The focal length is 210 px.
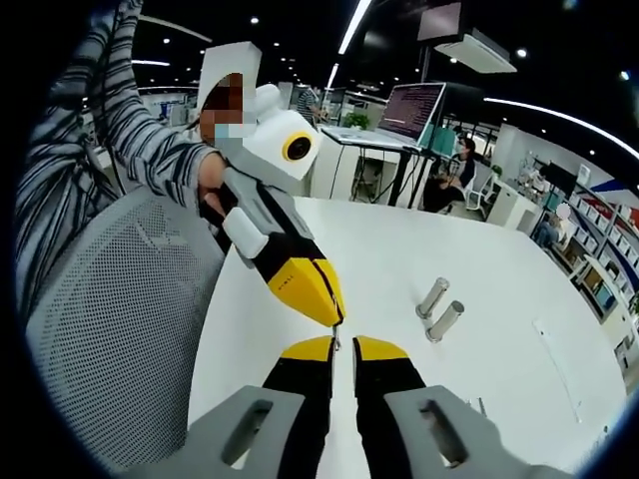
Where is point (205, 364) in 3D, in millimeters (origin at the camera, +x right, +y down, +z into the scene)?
(-135, 128, 167)

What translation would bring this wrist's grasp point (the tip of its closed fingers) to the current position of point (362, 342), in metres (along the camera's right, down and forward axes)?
(0.012, -0.010, -0.024)

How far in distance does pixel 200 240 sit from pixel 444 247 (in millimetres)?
490

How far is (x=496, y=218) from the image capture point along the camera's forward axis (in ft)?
8.464

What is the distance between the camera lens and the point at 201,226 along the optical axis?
0.906 feet

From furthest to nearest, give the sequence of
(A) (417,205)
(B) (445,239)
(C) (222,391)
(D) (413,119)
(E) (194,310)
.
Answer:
(A) (417,205)
(D) (413,119)
(B) (445,239)
(E) (194,310)
(C) (222,391)

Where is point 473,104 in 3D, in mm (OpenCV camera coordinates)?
(1173, -1163, 1172)

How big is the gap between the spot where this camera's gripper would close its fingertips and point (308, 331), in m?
0.119

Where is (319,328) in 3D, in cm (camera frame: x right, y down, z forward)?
(-1.6, 10.1, 23.7)

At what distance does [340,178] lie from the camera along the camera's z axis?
6.761 ft

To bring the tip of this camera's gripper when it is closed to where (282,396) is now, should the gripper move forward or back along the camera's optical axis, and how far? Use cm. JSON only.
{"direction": "back", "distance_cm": 6.7}

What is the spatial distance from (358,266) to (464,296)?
203mm

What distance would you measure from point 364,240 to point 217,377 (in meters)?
0.342

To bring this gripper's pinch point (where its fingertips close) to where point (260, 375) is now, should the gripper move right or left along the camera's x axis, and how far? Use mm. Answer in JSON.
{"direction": "left", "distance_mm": 78}

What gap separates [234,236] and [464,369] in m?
0.299

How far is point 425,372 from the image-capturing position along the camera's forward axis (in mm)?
199

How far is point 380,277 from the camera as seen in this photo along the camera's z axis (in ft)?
1.085

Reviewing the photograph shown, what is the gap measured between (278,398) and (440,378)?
22.8 cm

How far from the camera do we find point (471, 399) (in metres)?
0.161

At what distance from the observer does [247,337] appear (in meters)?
0.209

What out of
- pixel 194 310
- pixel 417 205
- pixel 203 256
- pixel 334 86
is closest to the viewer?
pixel 194 310

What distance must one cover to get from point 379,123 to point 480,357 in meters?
0.871

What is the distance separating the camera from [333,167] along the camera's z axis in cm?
201.6

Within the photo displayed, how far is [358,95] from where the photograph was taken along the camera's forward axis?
4091 mm

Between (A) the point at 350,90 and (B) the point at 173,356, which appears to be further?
(A) the point at 350,90

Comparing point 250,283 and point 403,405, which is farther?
point 250,283

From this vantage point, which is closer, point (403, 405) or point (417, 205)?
point (403, 405)
